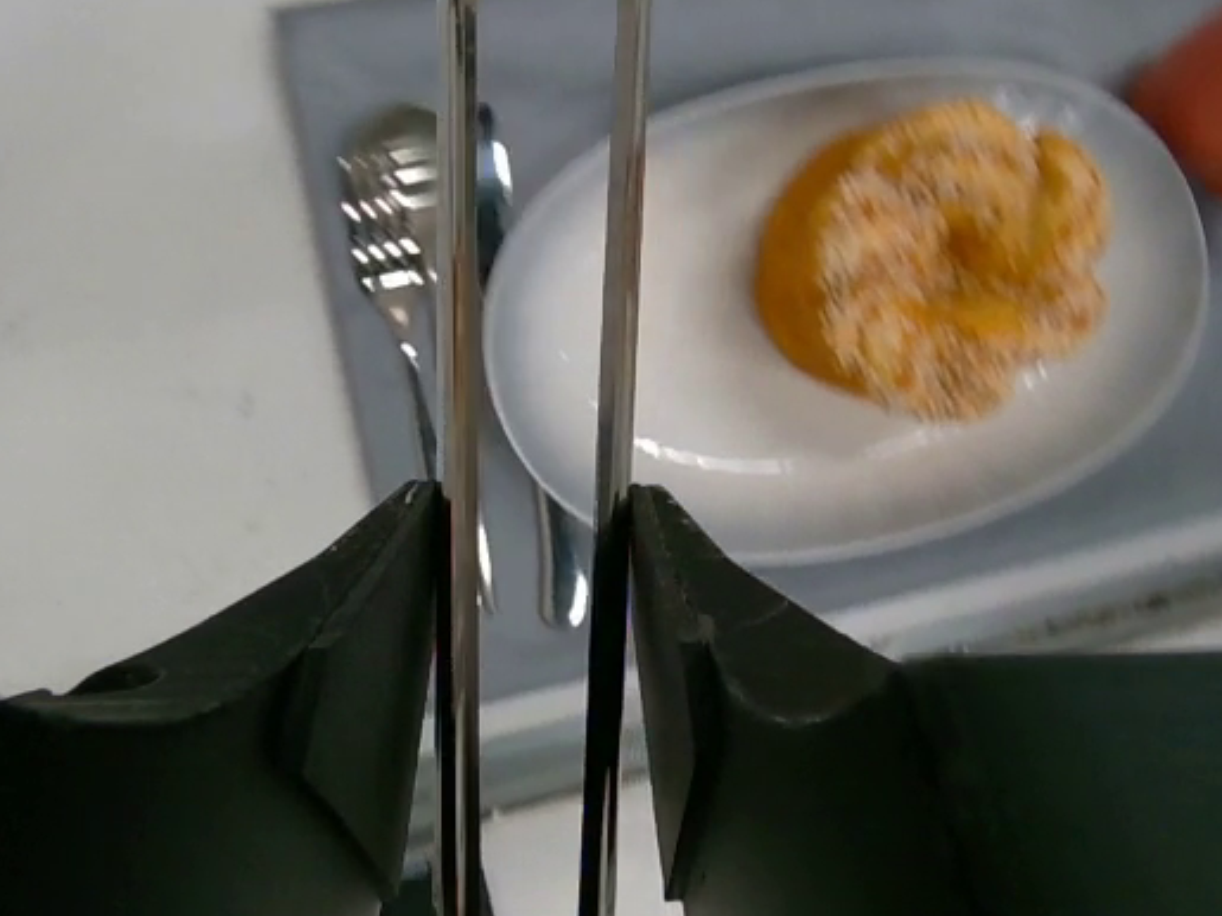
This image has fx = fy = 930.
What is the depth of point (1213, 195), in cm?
42.4
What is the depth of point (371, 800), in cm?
10.0
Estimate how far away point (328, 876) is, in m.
0.084
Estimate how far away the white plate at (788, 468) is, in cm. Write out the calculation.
Physical span ≈ 24.8 cm
Opposite edges: (641, 312), (1204, 312)
Span in pixels = 1204 - 641 = 563 px
Depth = focal length * physical span / span in pixels = 930 * 24.8 / 563 = 41.0 cm
